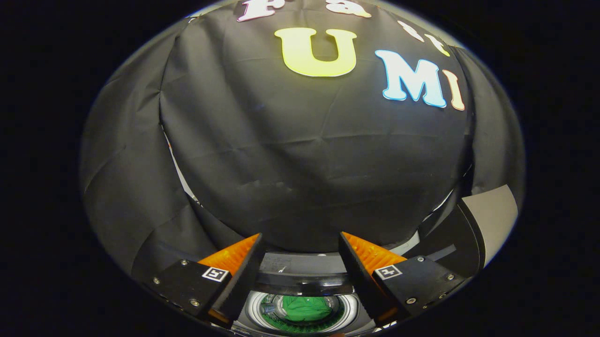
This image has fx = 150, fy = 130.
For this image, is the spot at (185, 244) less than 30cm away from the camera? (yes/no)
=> No
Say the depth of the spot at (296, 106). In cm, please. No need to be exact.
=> ~50cm
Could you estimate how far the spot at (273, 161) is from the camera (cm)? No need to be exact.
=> ~58cm
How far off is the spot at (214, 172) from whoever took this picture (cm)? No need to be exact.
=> ~54cm
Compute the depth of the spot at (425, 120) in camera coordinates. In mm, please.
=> ~504mm
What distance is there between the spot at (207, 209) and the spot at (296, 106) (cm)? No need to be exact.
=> ~66cm
